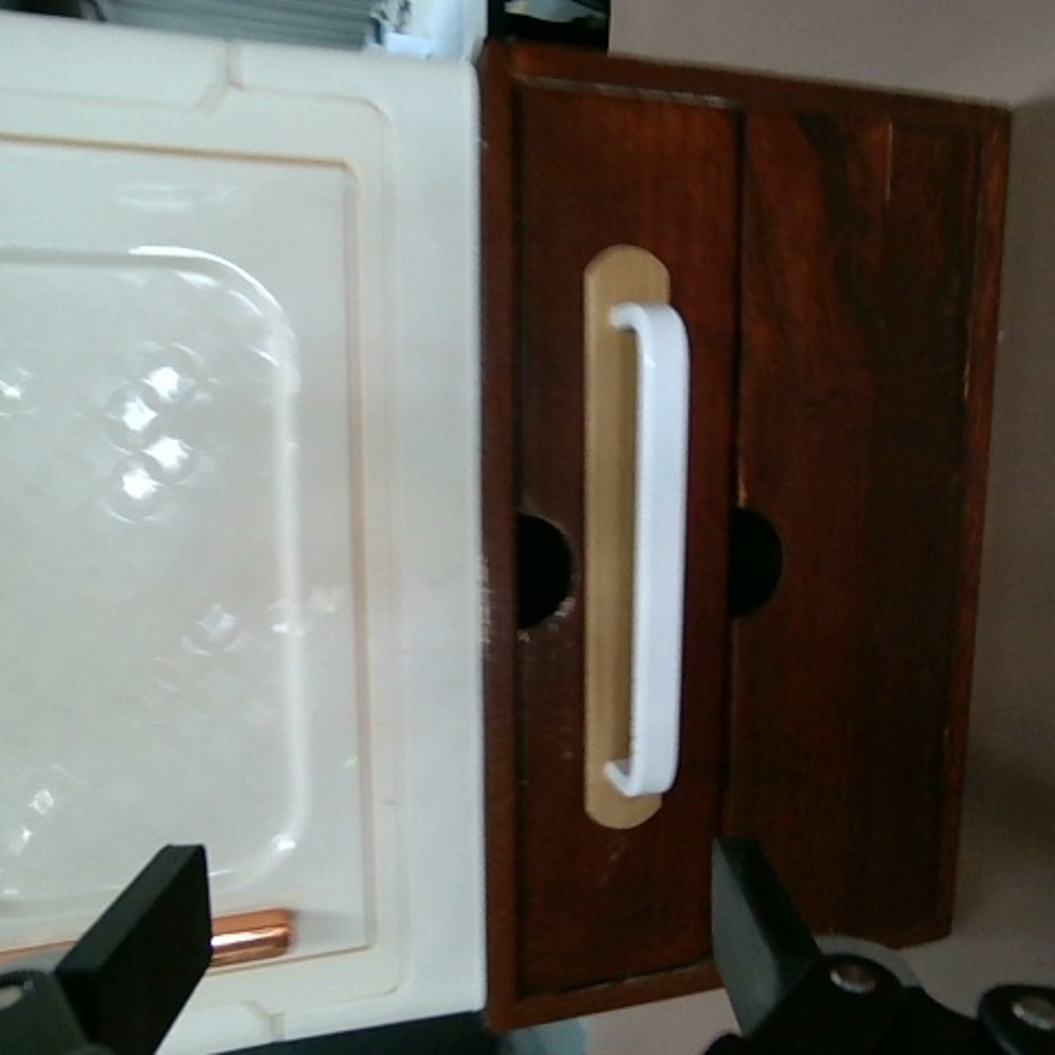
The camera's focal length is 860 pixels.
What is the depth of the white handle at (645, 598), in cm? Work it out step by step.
Actual size ~ 16.1 cm
Endpoints: (643, 794), (650, 306)
Size in the image = sqrt((650 - 643)**2 + (794 - 306)**2) = 488 px
Distance = focal length * actual size / size in the image = 860 * 16.1 / 488 = 28.4 cm
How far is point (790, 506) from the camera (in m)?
0.319
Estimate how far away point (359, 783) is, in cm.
29.8
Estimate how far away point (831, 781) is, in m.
0.344
